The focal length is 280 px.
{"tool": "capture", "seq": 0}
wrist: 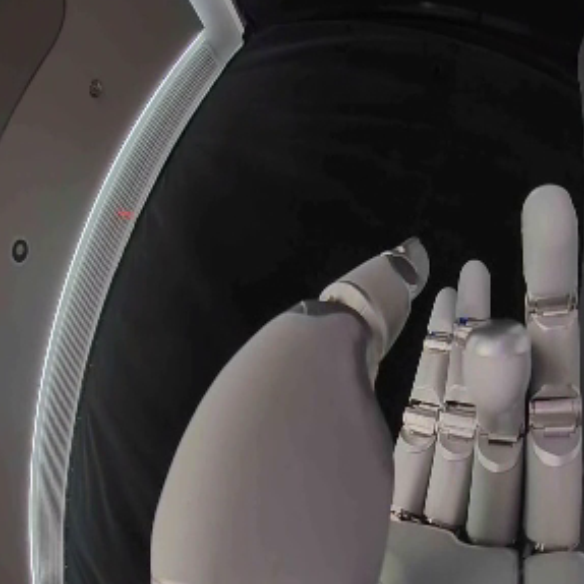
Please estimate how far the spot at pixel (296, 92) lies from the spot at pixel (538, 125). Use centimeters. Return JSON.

{"answer_cm": 85.0}

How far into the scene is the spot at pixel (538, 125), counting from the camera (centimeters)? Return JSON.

{"answer_cm": 49.1}

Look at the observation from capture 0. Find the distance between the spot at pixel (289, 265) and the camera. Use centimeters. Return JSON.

{"answer_cm": 74.1}

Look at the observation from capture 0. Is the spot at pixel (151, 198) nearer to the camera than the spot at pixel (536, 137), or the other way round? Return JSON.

{"answer": "spot at pixel (536, 137)"}

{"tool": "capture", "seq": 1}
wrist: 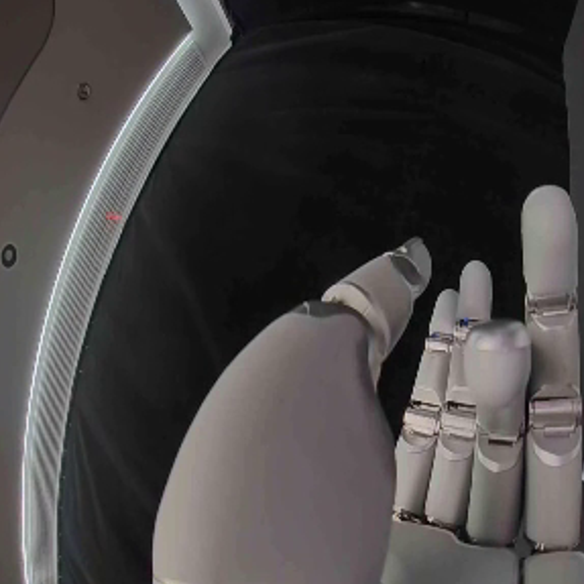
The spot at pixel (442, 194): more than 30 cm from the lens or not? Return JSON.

{"answer": true}

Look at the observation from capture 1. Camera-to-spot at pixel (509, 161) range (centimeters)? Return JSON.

{"answer_cm": 52.4}

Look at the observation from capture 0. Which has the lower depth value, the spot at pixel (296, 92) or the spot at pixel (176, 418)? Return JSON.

{"answer": "spot at pixel (176, 418)"}

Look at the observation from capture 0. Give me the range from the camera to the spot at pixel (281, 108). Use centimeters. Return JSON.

{"answer_cm": 103.8}

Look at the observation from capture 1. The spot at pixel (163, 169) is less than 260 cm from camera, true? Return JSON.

{"answer": true}

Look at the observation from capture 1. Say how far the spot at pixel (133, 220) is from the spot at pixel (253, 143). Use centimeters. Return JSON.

{"answer_cm": 84.9}

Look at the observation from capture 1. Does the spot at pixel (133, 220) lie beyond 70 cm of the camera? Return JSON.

{"answer": true}

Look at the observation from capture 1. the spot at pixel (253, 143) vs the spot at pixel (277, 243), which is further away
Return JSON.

{"answer": "spot at pixel (253, 143)"}

